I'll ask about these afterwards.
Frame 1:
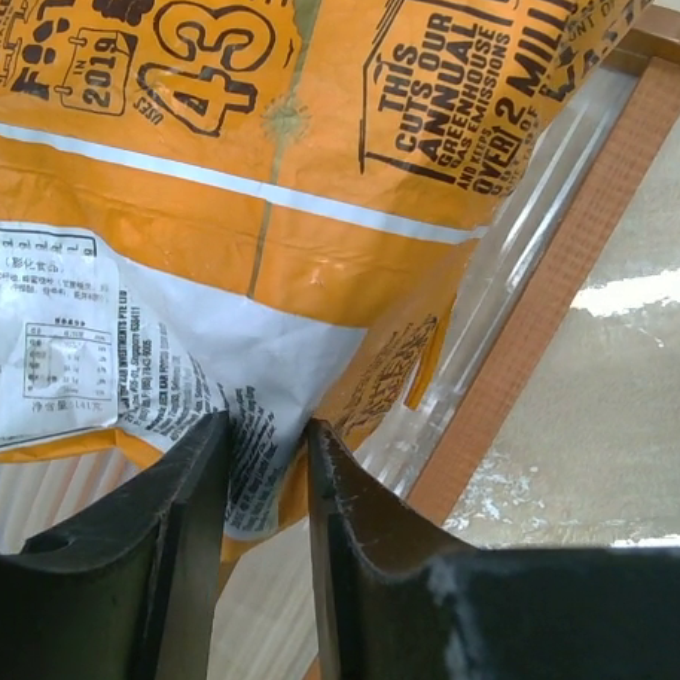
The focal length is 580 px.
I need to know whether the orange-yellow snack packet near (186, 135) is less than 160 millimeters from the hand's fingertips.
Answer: Yep
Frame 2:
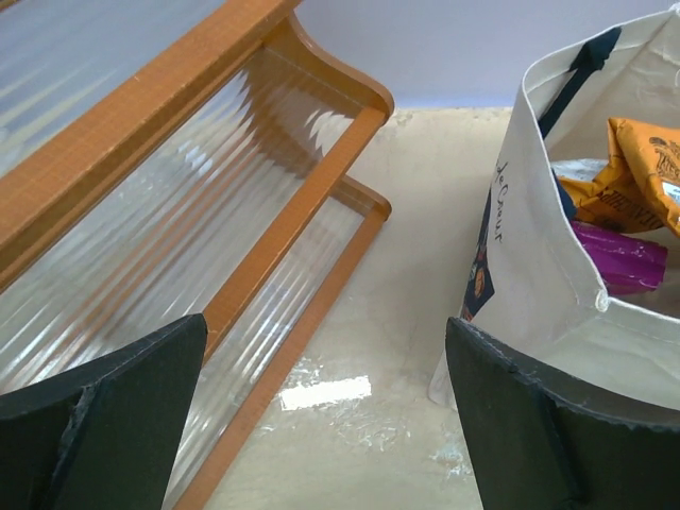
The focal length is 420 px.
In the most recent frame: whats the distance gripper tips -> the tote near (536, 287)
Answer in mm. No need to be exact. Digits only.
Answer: 165
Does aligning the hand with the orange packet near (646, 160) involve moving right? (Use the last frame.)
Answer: Yep
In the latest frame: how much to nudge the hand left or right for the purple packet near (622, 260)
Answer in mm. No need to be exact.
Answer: 242 to the right
